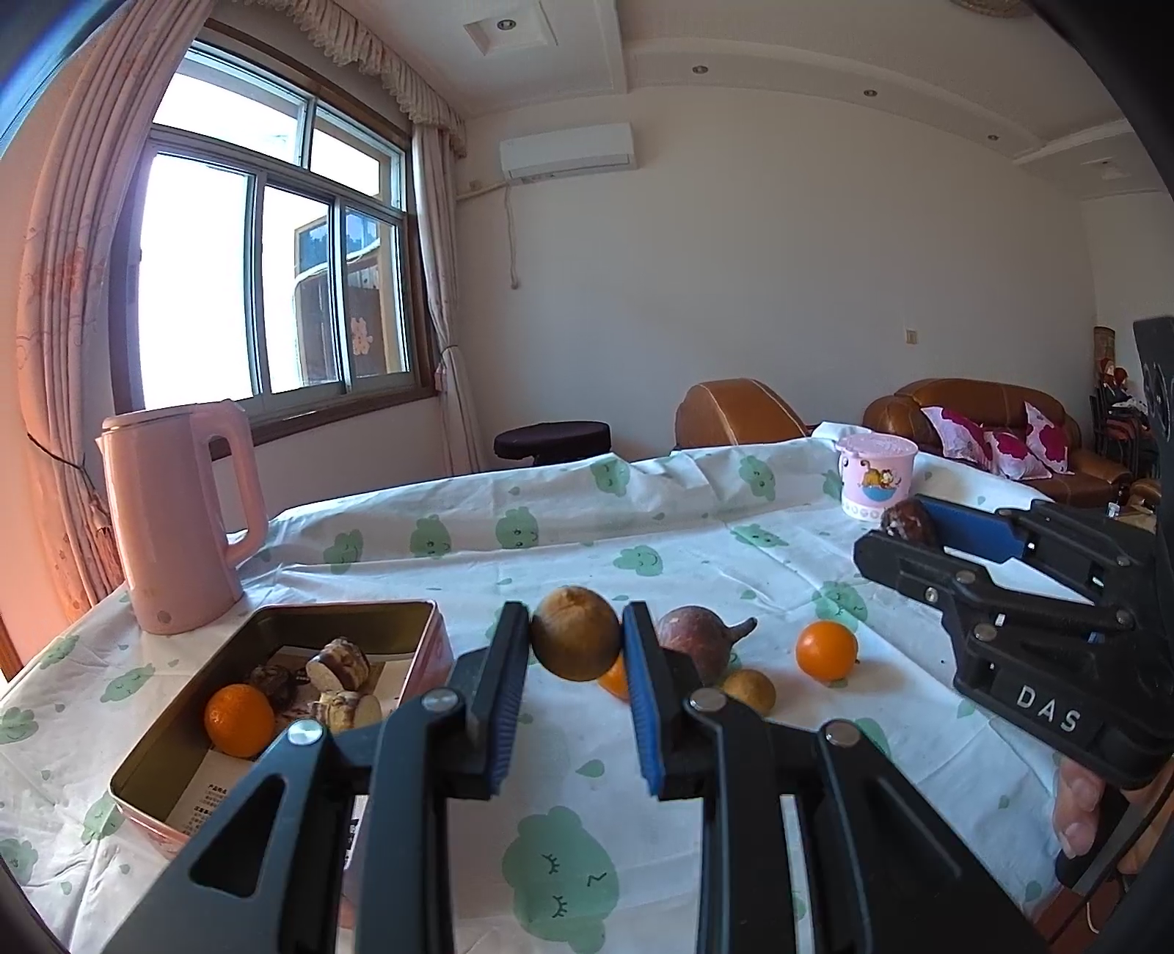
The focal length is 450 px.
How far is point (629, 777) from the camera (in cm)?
18.0
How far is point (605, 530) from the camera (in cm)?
46.2
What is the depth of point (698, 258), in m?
2.23
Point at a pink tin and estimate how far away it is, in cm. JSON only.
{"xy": [874, 461], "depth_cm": 40.2}
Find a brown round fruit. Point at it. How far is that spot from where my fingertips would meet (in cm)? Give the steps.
Where the fingertips would meet: at (573, 619), depth ~ 13.1 cm
Brown round fruit: at (572, 627), depth ~ 11.0 cm
Forward = object depth - fingertip depth = 11.0 - 13.1 = -2.1 cm
Right of the fingertips ~ 0.0 cm
Down from the fingertips ~ -0.3 cm
Distance = sqrt(forward**2 + right**2 + down**2) = sqrt((-2.1)**2 + 0.0**2 + (-0.3)**2) = 2.1 cm
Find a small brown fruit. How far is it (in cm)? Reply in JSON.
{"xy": [752, 687], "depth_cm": 20.4}
